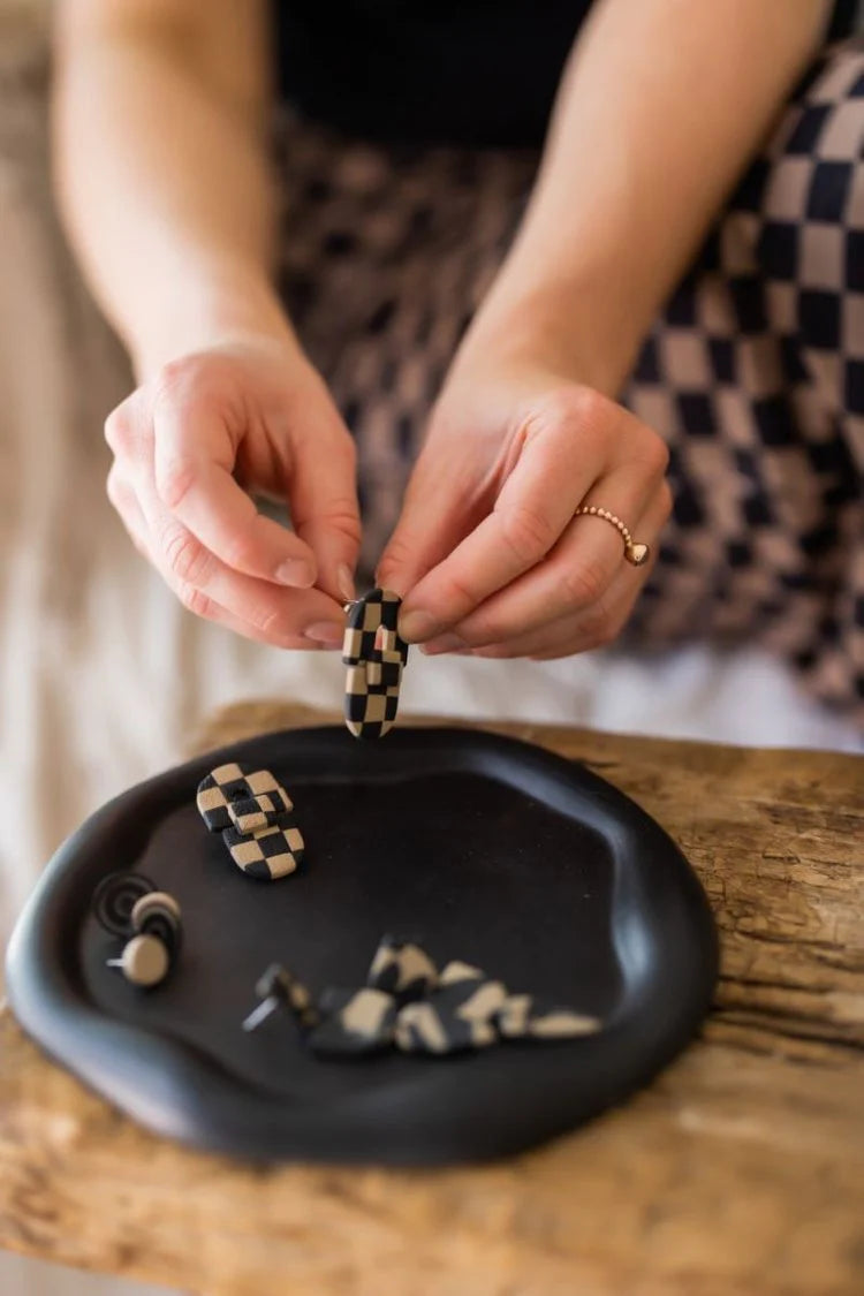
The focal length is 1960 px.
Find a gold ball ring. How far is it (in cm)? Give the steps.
Position in the image: (630, 545)
Edge pixels: (581, 505), (646, 560)
Span in the image = sqrt((646 - 581)^2 + (560 - 505)^2) = 85 px
Physical span: about 2.1 cm
Depth = focal length * physical span / span in the image = 1960 * 2.1 / 85 = 48.4 cm
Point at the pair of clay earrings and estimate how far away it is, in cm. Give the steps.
Position in the image: (141, 926)
Edge pixels: (118, 873), (160, 982)
Span in the image = sqrt((160 - 118)^2 + (982 - 873)^2) = 117 px
Physical span: about 2.5 cm
Depth = focal length * physical span / span in the image = 1960 * 2.5 / 117 = 41.9 cm
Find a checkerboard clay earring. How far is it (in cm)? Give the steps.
Position in the image: (373, 664)
Edge pixels: (370, 736), (376, 590)
Span in the image = sqrt((376 - 370)^2 + (736 - 590)^2) = 146 px
Physical span: about 3.4 cm
Depth = focal length * physical span / span in the image = 1960 * 3.4 / 146 = 45.6 cm
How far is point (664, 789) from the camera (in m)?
0.484
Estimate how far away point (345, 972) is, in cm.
41.6
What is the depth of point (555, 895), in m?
0.435
